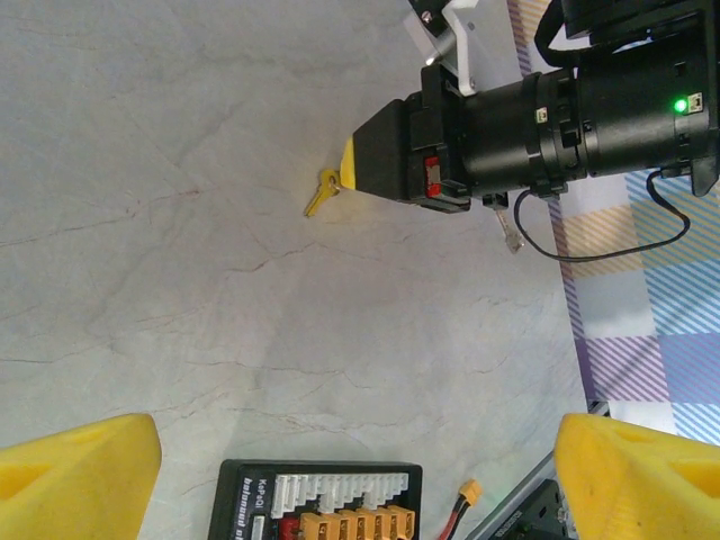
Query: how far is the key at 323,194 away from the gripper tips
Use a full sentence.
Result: The distance separating the key at 323,194 from the fingertips is 22.5 cm.
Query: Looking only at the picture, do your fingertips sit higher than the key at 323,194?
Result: No.
